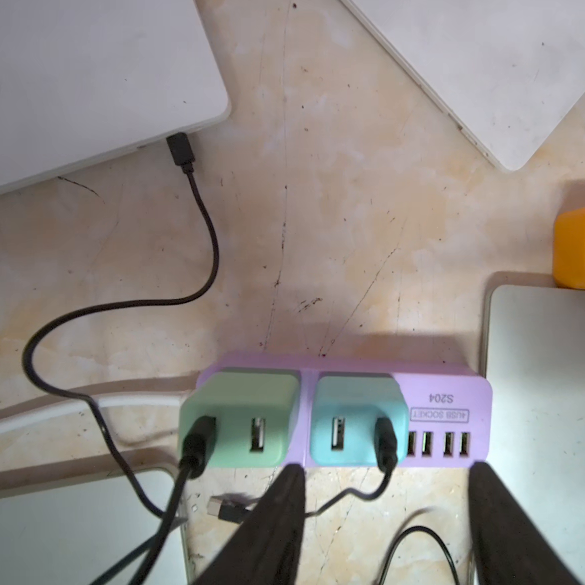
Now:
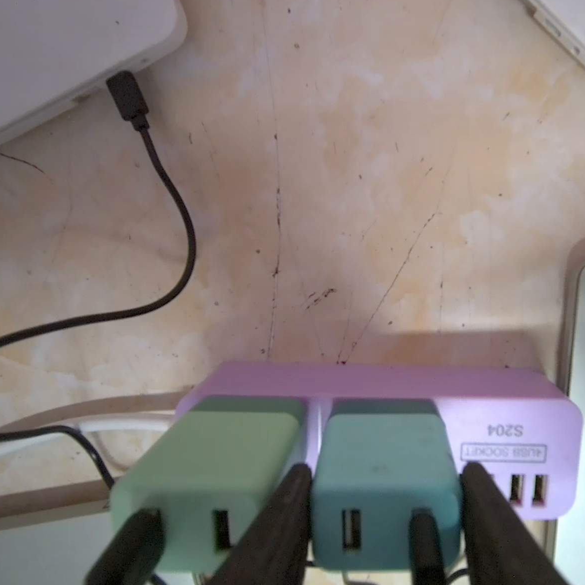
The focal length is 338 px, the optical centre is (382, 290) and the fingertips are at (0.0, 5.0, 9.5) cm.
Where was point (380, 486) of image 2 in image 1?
[357, 403]
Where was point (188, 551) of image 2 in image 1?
[233, 446]
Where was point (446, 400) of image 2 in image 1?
[400, 375]
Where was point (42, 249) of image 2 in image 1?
[85, 253]
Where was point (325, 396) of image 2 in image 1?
[313, 370]
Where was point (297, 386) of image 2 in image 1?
[293, 364]
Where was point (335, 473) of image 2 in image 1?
[328, 397]
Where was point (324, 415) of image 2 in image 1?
[314, 380]
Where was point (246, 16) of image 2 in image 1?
[272, 106]
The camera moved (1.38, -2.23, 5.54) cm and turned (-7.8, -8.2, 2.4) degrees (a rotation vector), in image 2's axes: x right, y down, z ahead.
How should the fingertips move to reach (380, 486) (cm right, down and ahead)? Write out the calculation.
Same point in image 1: (357, 403)
Lens distortion: small
Without the rotation = (357, 403) rotated by (7.8, 8.2, -2.4) degrees = (409, 354)
Shift in y = 354 − 486 = -132 px
Pixels from centre = 354 − 290 = 64 px
Depth = (focal length × move down − pixels from centre × move ahead) / shift = (338 × (-2.23) − 64 × 5.54) / (-132) = (-753.74 − 354.56) / (-132) = -1108.3 / (-132) = 8.4 cm
Right of the camera ≈ -0.1 cm
Down from the camera ≈ 4.6 cm
From the fingertips = (right, down, depth) − fingertips = (-0.1, 4.6, 8.4) − (0.0, 5.0, 9.5) = (-0.1, -0.4, -1.1) cm
Is that point where the fingertips would close? yes
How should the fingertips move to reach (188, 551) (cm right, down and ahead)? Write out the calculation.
Same point in image 1: (233, 446)
Lens distortion: small
Without the rotation = (233, 446) rotated by (7.8, 8.2, -2.4) degrees = (299, 392)
Shift in y = 392 − 551 = -159 px
Pixels from centre = 392 − 290 = 102 px
Depth = (focal length × move down − pixels from centre × move ahead) / shift = (338 × (-2.23) − 102 × 5.54) / (-159) = (-753.74 − 565.08) / (-159) = -1318.82 / (-159) = 8.3 cm
Right of the camera ≈ -4.8 cm
Down from the camera ≈ 6.0 cm
From the fingertips = (right, down, depth) − fingertips = (-4.8, 6.0, 8.3) − (0.0, 5.0, 9.5) = (-4.8, 1.0, -1.2) cm
Is that point where the fingertips would close? maybe
